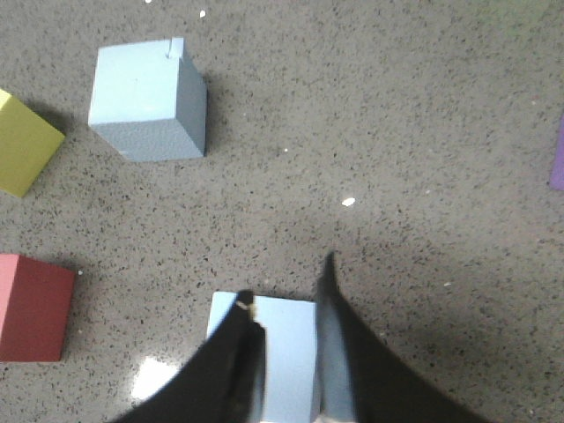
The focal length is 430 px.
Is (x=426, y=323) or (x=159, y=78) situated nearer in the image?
(x=426, y=323)

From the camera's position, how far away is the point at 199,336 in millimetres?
285

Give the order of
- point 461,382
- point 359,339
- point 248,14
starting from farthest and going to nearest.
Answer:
point 248,14 → point 461,382 → point 359,339

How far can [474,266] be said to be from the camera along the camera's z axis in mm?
274

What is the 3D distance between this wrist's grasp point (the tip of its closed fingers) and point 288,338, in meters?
0.10

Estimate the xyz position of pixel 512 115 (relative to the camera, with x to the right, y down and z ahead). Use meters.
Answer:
(0.162, -0.059, 0.305)

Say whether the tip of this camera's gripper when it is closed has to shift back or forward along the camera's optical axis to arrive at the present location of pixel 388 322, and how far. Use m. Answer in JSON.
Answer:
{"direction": "forward", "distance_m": 0.154}

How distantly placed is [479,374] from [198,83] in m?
0.27

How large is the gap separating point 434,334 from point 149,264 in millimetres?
194

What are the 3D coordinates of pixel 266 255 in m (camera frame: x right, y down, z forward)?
(-0.009, 0.037, 0.297)

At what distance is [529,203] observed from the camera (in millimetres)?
283

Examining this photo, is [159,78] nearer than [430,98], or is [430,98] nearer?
[159,78]

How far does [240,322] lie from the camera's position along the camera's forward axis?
93 mm

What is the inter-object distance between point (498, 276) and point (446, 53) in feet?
0.56

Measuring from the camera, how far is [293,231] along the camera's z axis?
0.985 feet

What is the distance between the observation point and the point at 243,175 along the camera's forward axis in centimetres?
32.1

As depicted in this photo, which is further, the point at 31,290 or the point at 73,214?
the point at 73,214

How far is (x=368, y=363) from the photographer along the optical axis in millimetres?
77

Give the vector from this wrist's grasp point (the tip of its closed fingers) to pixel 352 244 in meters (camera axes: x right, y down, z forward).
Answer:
(0.046, -0.003, 0.174)

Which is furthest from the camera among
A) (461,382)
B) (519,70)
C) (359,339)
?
(519,70)

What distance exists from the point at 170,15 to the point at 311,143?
0.18 meters

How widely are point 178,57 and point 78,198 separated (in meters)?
0.13

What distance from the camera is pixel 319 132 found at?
0.32 m

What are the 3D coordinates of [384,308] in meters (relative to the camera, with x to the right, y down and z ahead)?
(0.066, 0.068, 0.274)

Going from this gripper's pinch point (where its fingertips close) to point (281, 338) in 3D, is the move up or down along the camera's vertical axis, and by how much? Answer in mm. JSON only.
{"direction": "down", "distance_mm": 35}

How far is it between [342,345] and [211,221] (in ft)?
0.78

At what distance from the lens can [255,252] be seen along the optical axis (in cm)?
29.9
